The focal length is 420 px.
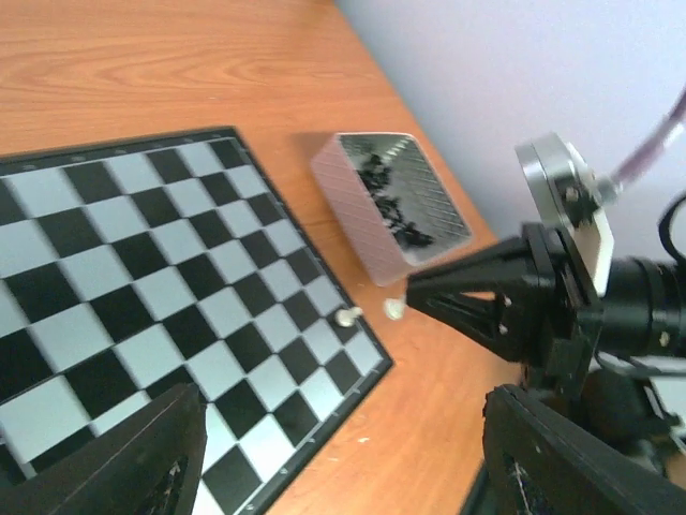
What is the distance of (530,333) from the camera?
24.2 cm

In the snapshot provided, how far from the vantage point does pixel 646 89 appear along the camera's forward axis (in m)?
0.590

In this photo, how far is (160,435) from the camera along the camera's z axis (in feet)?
0.254

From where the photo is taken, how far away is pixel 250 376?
11.93 inches

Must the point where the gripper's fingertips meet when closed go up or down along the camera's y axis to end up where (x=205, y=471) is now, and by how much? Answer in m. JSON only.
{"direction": "down", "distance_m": 0.096}

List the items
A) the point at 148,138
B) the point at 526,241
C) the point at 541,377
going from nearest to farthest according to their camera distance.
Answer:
the point at 541,377, the point at 526,241, the point at 148,138

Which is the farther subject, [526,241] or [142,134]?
[142,134]

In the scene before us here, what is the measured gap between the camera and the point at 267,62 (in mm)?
531

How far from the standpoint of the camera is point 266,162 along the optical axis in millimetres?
444

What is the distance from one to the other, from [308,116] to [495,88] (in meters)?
0.363

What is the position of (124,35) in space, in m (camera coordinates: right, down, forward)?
(-0.208, -0.216, 0.402)

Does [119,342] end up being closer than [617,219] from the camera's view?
Yes

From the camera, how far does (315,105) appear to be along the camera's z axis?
55.4cm

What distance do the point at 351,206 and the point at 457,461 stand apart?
28.3 centimetres

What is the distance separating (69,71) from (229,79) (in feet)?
0.547

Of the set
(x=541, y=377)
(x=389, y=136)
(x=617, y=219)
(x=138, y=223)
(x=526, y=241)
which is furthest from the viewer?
(x=617, y=219)

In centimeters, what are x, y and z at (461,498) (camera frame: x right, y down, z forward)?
(11.7, 22.9, 39.8)

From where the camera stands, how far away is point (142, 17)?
0.428 metres

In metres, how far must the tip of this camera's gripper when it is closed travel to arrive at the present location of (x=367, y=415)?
0.299

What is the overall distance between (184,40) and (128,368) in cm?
36.7

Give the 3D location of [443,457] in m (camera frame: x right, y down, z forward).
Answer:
(0.102, 0.195, 0.408)

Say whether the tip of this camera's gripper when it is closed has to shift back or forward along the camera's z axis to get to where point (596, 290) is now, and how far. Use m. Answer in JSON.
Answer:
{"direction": "forward", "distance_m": 0.117}

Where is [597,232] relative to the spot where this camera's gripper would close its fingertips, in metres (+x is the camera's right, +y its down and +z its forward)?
(0.129, -0.048, 0.116)

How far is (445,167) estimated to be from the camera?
2.352 feet

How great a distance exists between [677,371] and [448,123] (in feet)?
1.730

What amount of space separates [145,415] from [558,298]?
0.222 meters

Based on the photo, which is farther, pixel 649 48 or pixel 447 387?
pixel 649 48
